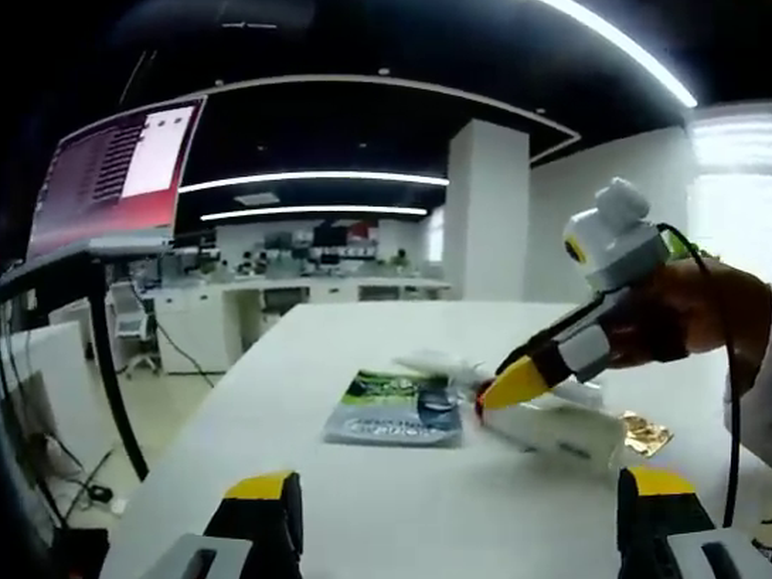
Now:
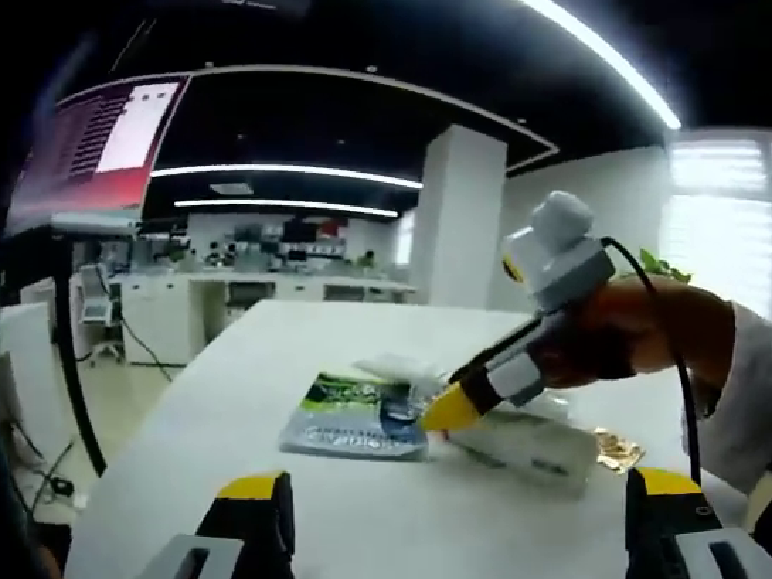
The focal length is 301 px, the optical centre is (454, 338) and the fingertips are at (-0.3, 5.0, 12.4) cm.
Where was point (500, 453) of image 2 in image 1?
[531, 438]
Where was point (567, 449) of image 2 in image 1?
[593, 434]
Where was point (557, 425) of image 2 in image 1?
[584, 411]
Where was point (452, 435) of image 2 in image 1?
[487, 420]
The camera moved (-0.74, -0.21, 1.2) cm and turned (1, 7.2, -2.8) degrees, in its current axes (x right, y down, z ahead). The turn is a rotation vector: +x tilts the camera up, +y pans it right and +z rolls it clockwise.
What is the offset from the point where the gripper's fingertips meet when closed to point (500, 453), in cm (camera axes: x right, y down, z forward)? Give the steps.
Match in image 1: (531, 438)
Lens distortion: too large to triangulate
Depth ≈ 21.3 cm
Right of the camera ≈ 3.5 cm
Down from the camera ≈ 8.7 cm
From the fingertips = (right, down, depth) - fingertips = (3.5, 8.7, 21.3) - (-0.3, 5.0, 12.4) = (3.8, 3.7, 8.9) cm
Would the fingertips close on that exact spot? no
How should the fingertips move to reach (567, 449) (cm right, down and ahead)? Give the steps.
Match in image 1: (593, 434)
Lens distortion: too large to triangulate
Depth ≈ 18.6 cm
Right of the camera ≈ 7.7 cm
Down from the camera ≈ 7.6 cm
From the fingertips = (right, down, depth) - fingertips = (7.7, 7.6, 18.6) - (-0.3, 5.0, 12.4) = (8.0, 2.6, 6.2) cm
Would the fingertips close on that exact spot? no
